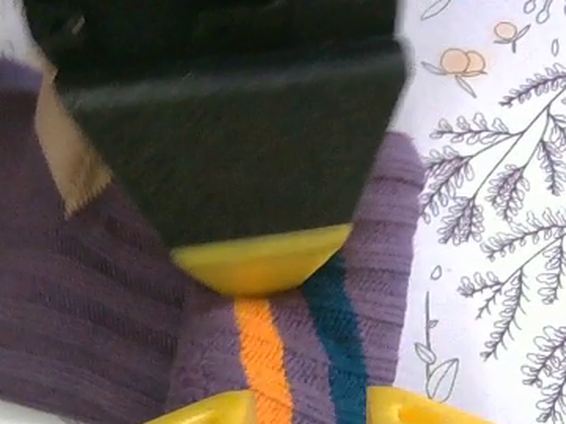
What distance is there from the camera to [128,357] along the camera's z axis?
0.15m

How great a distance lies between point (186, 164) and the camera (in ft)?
0.34

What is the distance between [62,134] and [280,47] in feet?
0.25

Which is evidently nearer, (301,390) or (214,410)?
(214,410)

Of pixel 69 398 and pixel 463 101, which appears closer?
pixel 69 398

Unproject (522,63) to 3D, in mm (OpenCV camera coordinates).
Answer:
(74, -46, 185)

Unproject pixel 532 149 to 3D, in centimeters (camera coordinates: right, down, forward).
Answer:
(7.2, -1.8, 17.4)

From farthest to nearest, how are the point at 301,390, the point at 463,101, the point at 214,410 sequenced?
the point at 463,101, the point at 301,390, the point at 214,410

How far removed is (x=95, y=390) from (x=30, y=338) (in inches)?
0.86

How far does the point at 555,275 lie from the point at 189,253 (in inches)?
3.90

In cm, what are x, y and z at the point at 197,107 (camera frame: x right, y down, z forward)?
(-1.4, -1.7, 9.9)

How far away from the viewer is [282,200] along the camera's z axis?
0.11 m

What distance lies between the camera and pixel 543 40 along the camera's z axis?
7.40 inches

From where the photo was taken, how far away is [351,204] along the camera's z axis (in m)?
0.12

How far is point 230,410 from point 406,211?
74 mm

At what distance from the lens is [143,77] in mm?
97

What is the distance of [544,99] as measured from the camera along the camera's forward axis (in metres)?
0.18

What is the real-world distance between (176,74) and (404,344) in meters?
0.09

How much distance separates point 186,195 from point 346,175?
0.095ft

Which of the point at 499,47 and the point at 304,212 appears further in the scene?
the point at 499,47

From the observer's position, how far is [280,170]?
0.357ft

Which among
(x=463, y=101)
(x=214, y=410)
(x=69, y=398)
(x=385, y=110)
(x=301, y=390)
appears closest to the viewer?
(x=214, y=410)

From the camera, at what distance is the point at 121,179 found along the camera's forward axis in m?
0.10
